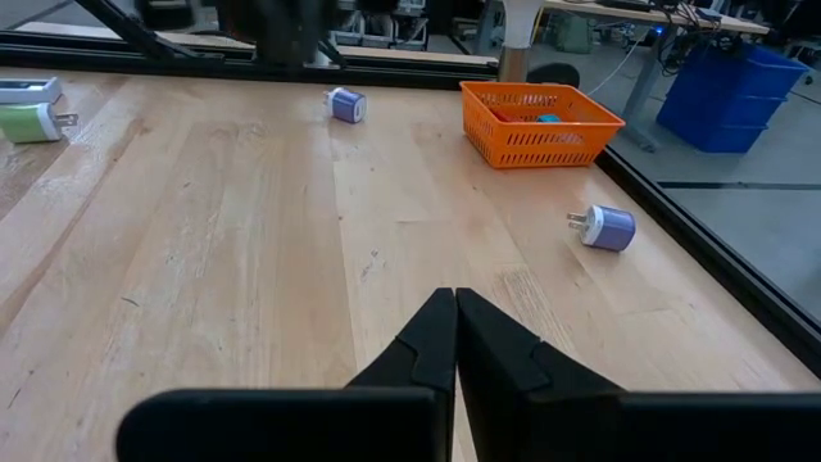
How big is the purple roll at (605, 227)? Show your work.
Actual span ~ 5.4 cm
Edge pixels: (569, 221), (634, 233)
Apparent span = sqrt((634 - 569)**2 + (233 - 221)**2) = 66 px
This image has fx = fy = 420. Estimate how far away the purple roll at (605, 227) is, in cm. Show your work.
Depth = focal length * actual span / apparent span = 420 * 5.4 / 66 = 34.4 cm
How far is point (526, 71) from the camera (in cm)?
54.9
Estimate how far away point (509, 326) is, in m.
0.080
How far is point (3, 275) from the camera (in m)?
0.253
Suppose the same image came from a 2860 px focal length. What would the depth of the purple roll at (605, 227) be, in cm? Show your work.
Depth = focal length * actual span / apparent span = 2860 * 5.4 / 66 = 234.0 cm
